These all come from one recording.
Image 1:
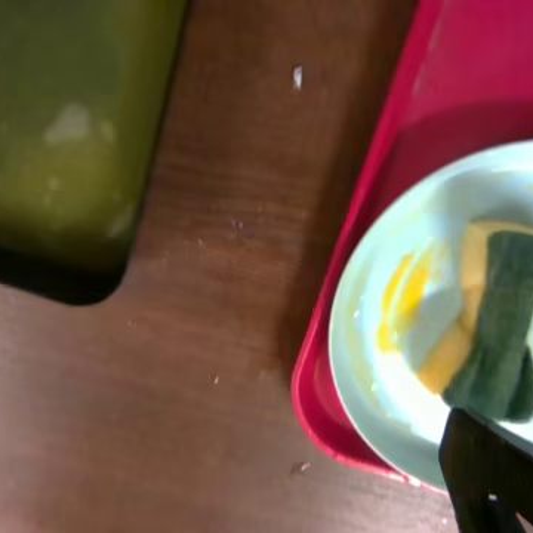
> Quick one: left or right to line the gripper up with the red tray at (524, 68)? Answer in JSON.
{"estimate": "right"}
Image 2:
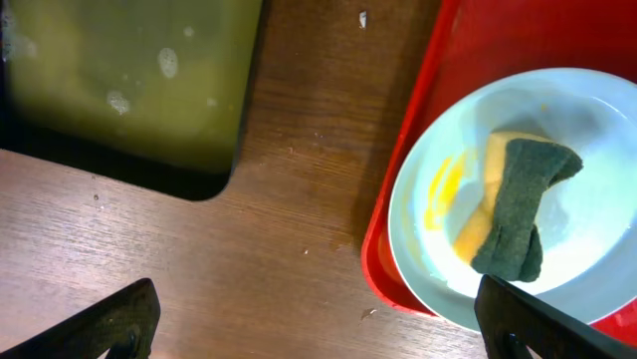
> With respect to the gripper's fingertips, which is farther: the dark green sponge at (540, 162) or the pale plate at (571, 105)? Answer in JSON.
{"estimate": "pale plate"}
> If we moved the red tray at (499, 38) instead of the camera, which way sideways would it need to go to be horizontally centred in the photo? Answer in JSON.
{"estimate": "left"}
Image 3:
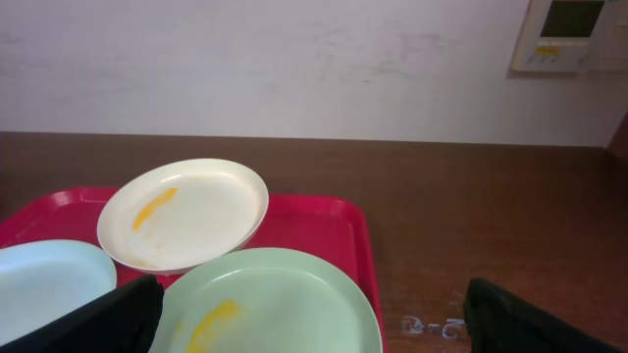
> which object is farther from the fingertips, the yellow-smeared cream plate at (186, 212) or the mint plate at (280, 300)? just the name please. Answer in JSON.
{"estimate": "yellow-smeared cream plate"}
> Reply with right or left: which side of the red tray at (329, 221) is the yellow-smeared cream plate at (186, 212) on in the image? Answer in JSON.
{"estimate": "left"}
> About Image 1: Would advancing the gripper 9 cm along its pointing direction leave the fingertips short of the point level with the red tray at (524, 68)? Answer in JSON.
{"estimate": true}
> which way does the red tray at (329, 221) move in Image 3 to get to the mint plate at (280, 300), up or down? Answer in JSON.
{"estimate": "down"}
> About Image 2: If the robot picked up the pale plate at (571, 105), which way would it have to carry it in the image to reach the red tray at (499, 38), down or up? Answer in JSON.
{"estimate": "up"}
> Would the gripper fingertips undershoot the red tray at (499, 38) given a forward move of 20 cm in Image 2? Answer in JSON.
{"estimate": false}
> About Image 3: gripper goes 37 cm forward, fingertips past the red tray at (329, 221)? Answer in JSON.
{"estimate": true}
